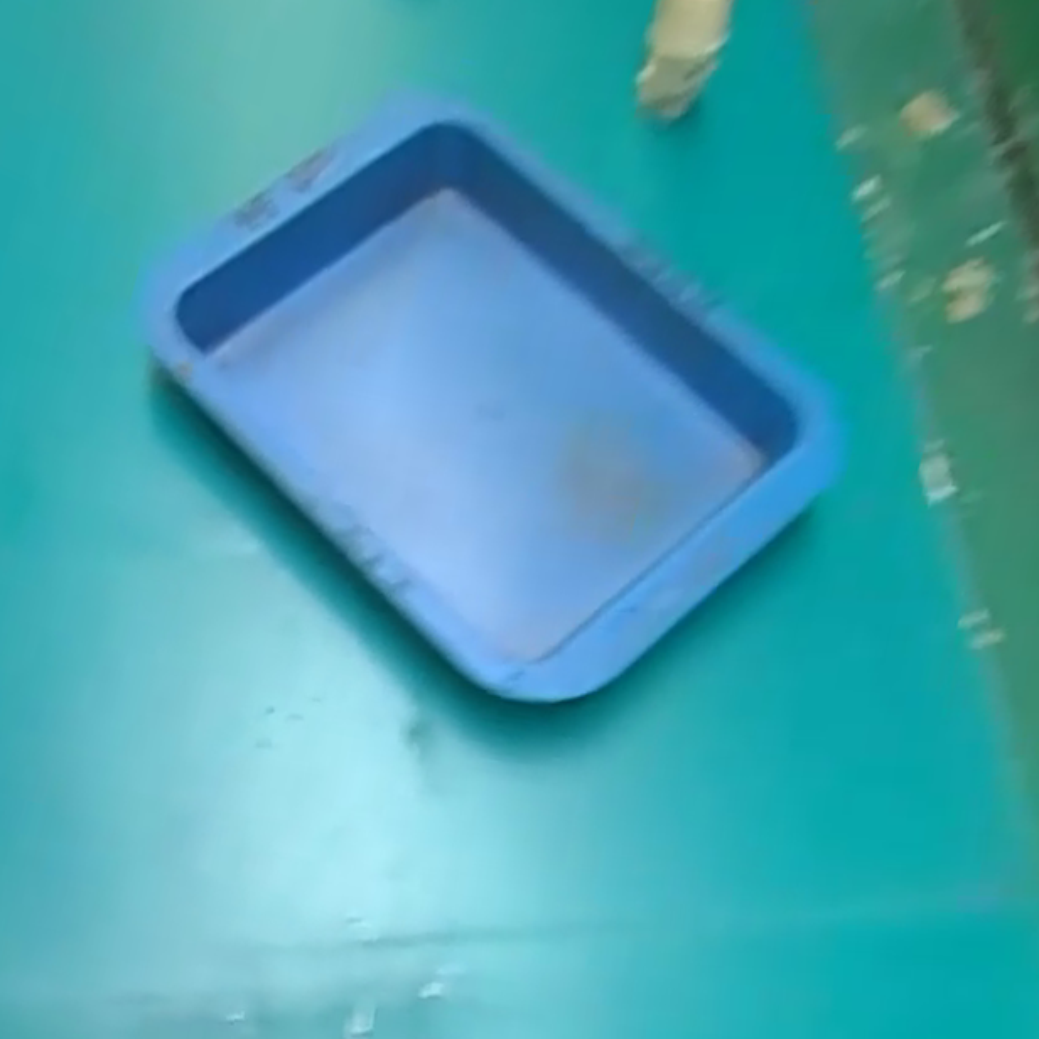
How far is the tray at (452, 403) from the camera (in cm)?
31.9
